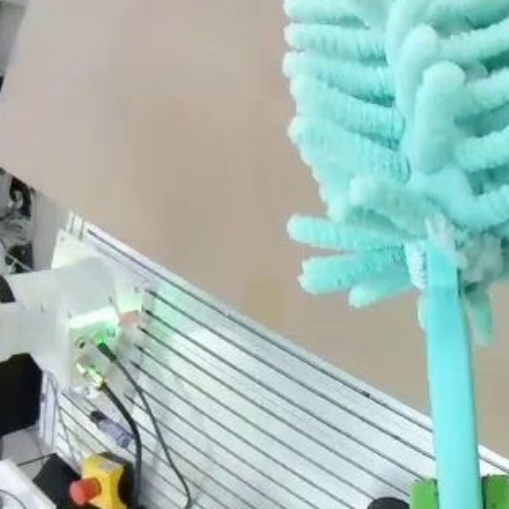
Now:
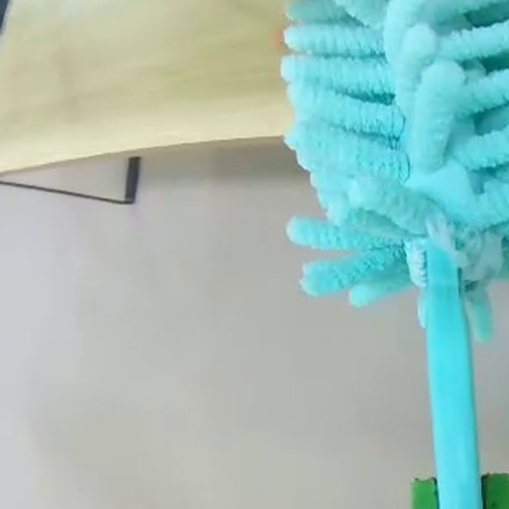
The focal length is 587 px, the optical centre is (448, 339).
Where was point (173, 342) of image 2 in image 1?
[248, 23]
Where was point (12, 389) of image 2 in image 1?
[90, 53]
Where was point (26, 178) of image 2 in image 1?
out of view
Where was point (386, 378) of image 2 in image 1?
hidden
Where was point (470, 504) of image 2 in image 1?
moved
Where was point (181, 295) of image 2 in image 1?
out of view
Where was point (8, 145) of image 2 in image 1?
out of view
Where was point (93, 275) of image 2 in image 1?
out of view
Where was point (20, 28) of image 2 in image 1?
out of view
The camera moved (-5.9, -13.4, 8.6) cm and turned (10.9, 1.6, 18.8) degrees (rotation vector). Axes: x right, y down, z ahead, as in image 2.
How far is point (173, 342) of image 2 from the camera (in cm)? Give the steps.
In image 1: (248, 23)
Lens distortion: too large to triangulate
Estimated depth ≈ 44.6 cm
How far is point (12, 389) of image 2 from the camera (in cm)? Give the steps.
In image 1: (90, 53)
Lens distortion: too large to triangulate
Estimated depth ≈ 51.1 cm
